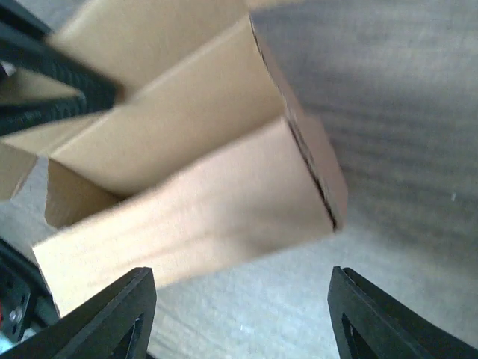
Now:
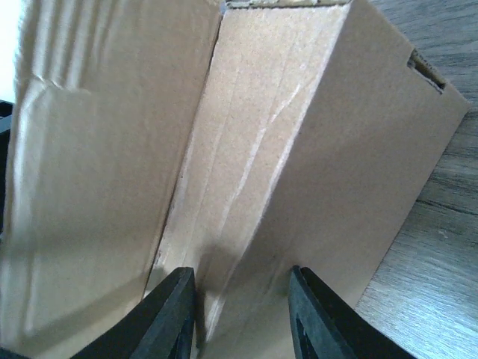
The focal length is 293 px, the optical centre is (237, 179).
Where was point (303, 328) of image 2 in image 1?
on the gripper
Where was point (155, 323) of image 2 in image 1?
on the gripper
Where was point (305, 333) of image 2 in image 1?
on the gripper
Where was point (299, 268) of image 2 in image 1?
on the gripper
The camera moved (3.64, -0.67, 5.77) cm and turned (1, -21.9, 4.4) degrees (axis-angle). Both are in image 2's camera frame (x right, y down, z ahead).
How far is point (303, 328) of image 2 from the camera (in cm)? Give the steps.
Match in image 1: it moves with the camera, so can't triangulate
Depth by eye ≈ 8.4 cm
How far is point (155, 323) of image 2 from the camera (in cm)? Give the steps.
Match in image 1: it moves with the camera, so can't triangulate
Depth by eye ≈ 6.0 cm
